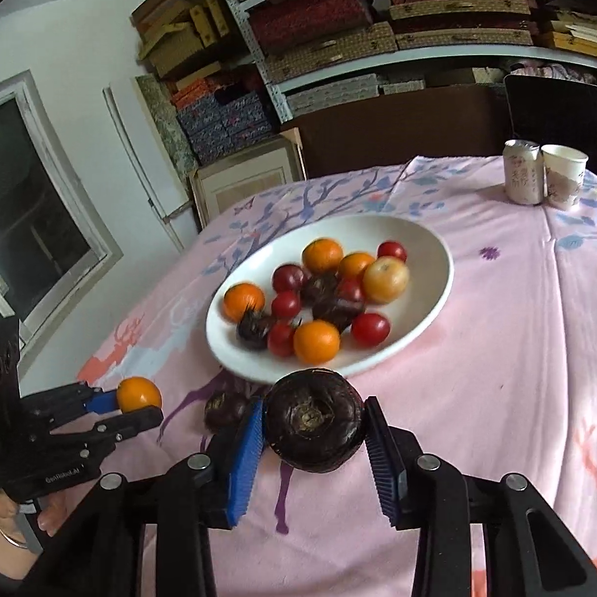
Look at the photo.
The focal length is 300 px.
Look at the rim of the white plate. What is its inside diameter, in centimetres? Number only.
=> 25
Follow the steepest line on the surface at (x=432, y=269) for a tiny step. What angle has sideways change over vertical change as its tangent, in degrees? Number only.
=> 51
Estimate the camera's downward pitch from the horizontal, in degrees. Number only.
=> 35
